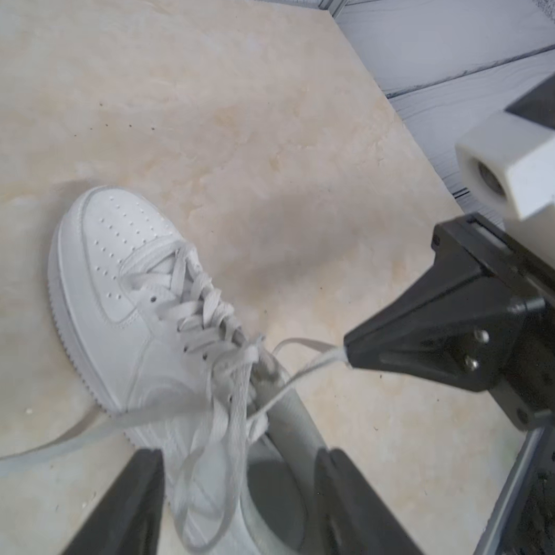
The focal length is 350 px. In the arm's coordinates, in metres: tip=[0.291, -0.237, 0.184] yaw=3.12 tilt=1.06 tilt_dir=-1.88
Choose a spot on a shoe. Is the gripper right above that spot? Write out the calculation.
Shoe: at (190, 385)
Spot straight below the gripper: (108, 467)
Offset right in the image ≈ 0.023 m
Offset up in the image ≈ 0.036 m
Image right, in the arm's axes = (cos(yaw), sin(yaw)) = (cos(3.12), sin(3.12)) = (-1.000, 0.022)
Image up, in the arm's axes = (-sin(yaw), cos(yaw)) = (-0.022, -1.000)
Move = offset right × image right + offset up × image up = 0.023 × (-1.000, 0.022) + 0.036 × (-0.022, -1.000) = (-0.024, -0.035) m
Target = tip + move = (0.291, -0.237) + (-0.024, -0.035) = (0.267, -0.272) m
Distance to move = √((-0.024)² + (-0.035)²) = 0.042 m
Lined up (within 0.02 m)? 0.042 ≥ 0.02, so no
